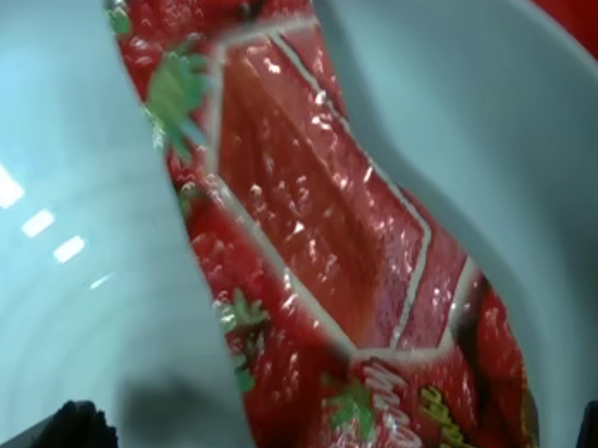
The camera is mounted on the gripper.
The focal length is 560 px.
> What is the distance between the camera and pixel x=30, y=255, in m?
around 0.108 m
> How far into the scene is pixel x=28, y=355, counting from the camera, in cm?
around 11.0 cm
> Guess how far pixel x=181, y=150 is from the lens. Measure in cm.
around 8.8 cm
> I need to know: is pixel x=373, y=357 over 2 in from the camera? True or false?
true
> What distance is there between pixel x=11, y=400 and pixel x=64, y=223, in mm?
around 36 mm
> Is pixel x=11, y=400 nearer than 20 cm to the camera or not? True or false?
true
